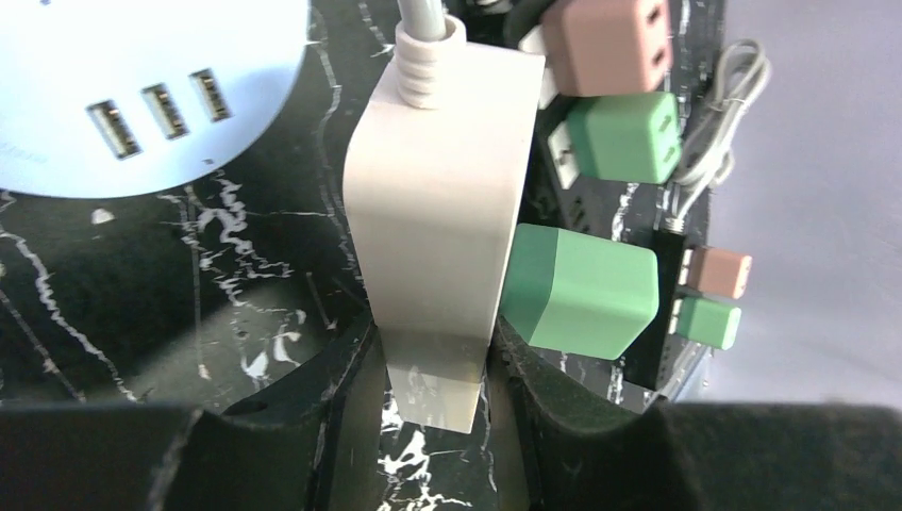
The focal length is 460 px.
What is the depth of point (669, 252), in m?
0.437
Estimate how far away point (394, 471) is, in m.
0.242
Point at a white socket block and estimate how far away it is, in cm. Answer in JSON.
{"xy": [436, 160], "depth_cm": 7.8}
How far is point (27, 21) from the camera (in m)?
0.091
